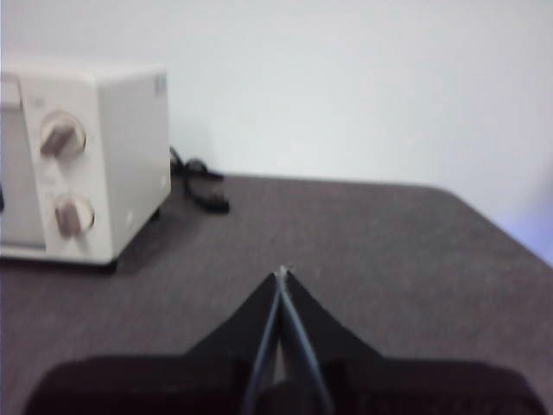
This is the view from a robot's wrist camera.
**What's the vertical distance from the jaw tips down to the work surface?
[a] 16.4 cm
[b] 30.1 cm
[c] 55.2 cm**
[a]

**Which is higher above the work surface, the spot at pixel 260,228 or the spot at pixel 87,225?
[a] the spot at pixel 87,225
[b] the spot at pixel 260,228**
[a]

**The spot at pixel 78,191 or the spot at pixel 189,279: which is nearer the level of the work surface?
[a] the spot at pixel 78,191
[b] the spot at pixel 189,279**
[b]

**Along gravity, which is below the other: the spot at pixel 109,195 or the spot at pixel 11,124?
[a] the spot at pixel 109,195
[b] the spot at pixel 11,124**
[a]

